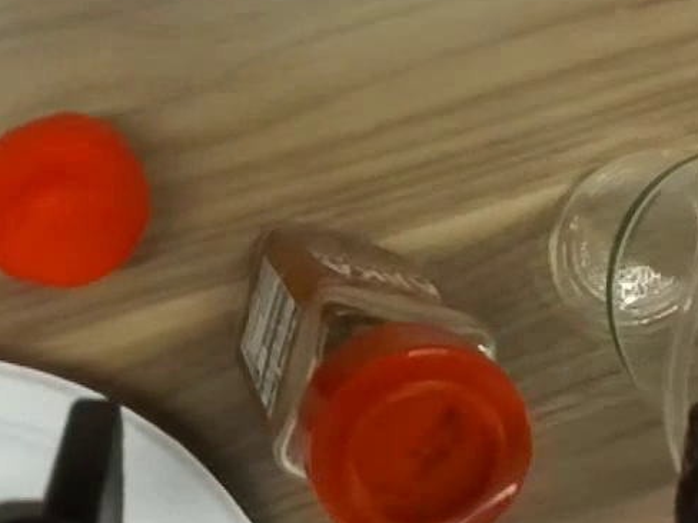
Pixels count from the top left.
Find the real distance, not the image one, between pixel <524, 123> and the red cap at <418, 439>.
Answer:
The distance from pixel <524, 123> to the red cap at <418, 439> is 13.1 cm.
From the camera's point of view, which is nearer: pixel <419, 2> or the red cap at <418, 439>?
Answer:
Weighing pixel <419, 2> against the red cap at <418, 439> for camera distance, the nearer is the red cap at <418, 439>.
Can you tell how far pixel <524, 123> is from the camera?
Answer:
Pixel <524, 123> sits 30.5 cm from the camera.
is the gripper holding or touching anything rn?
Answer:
It doesn't look like it's holding anything.
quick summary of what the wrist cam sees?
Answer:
A jar with a red lid and a label sits on a wood-grain surface, with a round orange-red object, part of a white plate and some clear glassware around it.
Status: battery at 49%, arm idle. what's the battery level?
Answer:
The battery is at 49%.
